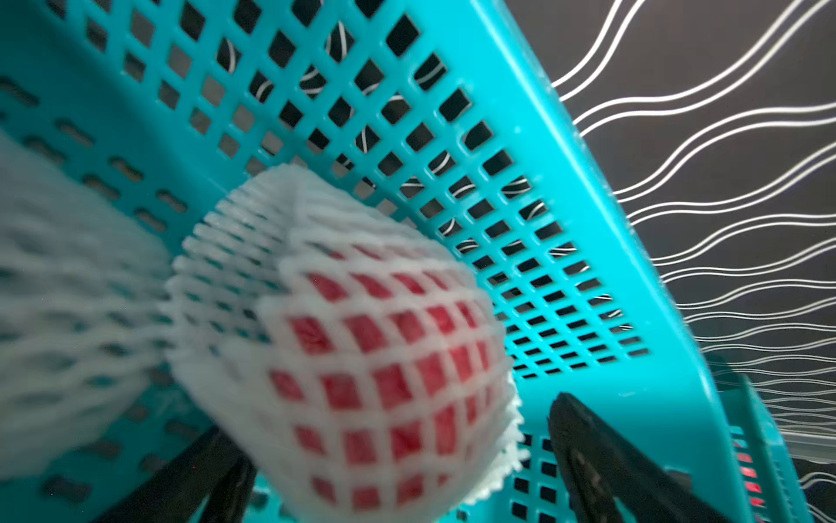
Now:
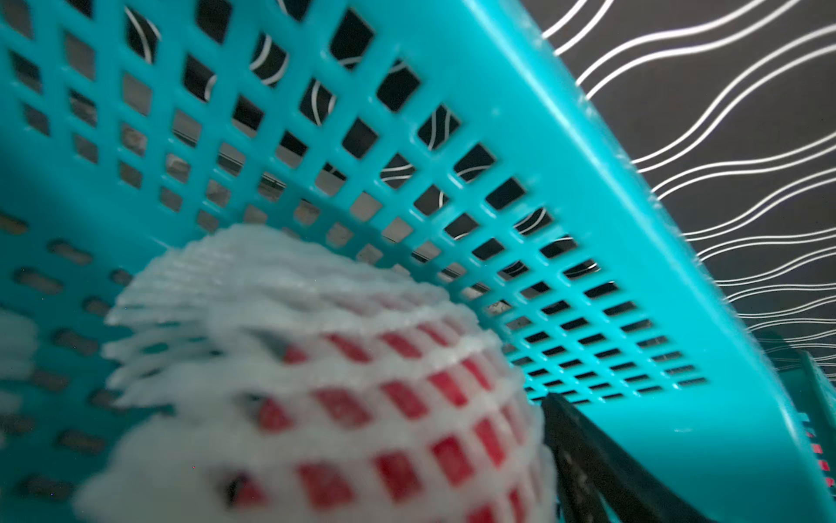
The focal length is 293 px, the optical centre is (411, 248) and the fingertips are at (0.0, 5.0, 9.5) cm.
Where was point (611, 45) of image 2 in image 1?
[600, 100]
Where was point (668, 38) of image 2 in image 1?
[642, 102]
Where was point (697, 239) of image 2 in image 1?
[660, 265]
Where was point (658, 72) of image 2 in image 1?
[633, 126]
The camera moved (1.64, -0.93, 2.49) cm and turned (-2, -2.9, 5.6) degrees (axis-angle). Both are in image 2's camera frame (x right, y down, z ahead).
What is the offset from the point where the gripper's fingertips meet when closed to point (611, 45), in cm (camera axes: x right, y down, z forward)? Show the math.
Same point in image 1: (600, 100)
Lens distortion: small
Without the rotation = (600, 100) rotated by (2, 2.9, -5.6) degrees = (609, 62)
Disparity in y = 62 - 45 = 17 px
Pixels from centre = 62 - 248 = -186 px
Depth = (focal length * move down - pixels from centre * move ahead) / disparity = (293 * (-0.93) - (-186) * 2.49) / 17 = (-272.49 - (-463.14)) / 17 = 190.65 / 17 = 11.2 cm
Right of the camera: about 7.7 cm
Down from the camera: about -7.3 cm
Offset = (right, down, depth) - fingertips = (7.7, -7.3, 11.2) - (0.0, 5.0, 9.5) = (7.7, -12.3, 1.7) cm
Is that point where the fingertips would close? no
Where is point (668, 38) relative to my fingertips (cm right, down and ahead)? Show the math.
Same point in image 1: (642, 102)
Lens distortion: small
Without the rotation = (642, 102) rotated by (2, 2.9, -5.6) degrees = (655, 58)
Disparity in y = 58 - 38 = 20 px
Pixels from centre = 58 - 248 = -190 px
Depth = (focal length * move down - pixels from centre * move ahead) / disparity = (293 * (-0.93) - (-190) * 2.49) / 20 = (-272.49 - (-473.1)) / 20 = 200.61 / 20 = 10.0 cm
Right of the camera: about 8.8 cm
Down from the camera: about -6.7 cm
Offset = (right, down, depth) - fingertips = (8.8, -6.7, 10.0) - (0.0, 5.0, 9.5) = (8.8, -11.7, 0.5) cm
Is that point where the fingertips would close? no
